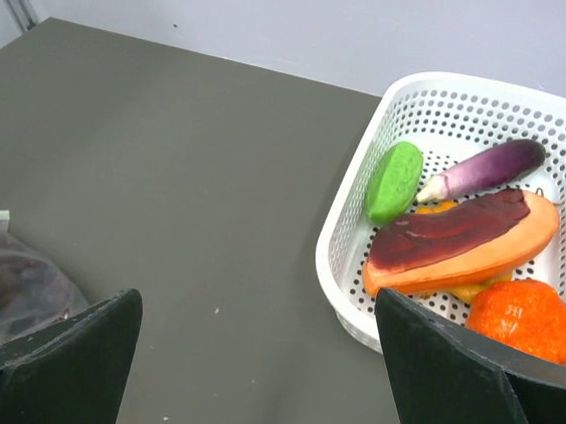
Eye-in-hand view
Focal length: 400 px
Would getting the white basket seen at (x=453, y=116) to the fake food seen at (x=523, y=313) involve moving it closer to the camera or farther from the camera? closer
Which side of the gripper jaws is the fake food on in the image, right or left? right
In this photo, is the gripper on the left or the right side of the white basket seen at (x=453, y=116)? left
Quick one: in the image, is the white basket seen at (x=453, y=116) down or up from the fake food? up
